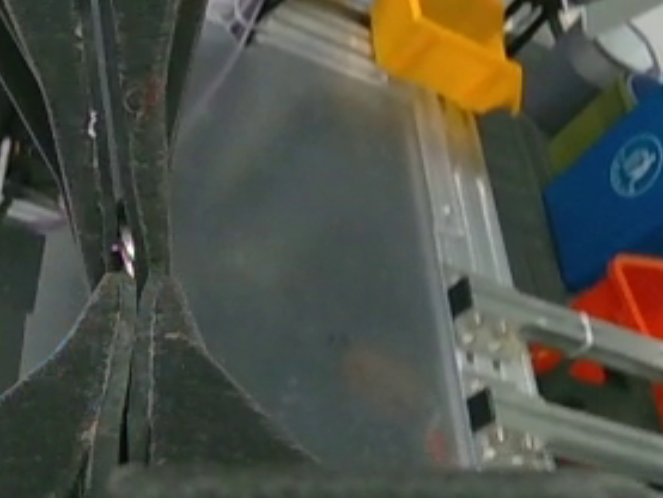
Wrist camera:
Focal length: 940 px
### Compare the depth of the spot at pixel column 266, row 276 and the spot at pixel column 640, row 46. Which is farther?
the spot at pixel column 640, row 46

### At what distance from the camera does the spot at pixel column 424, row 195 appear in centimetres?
roughly 95 cm

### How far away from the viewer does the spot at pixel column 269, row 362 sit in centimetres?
roughly 72 cm

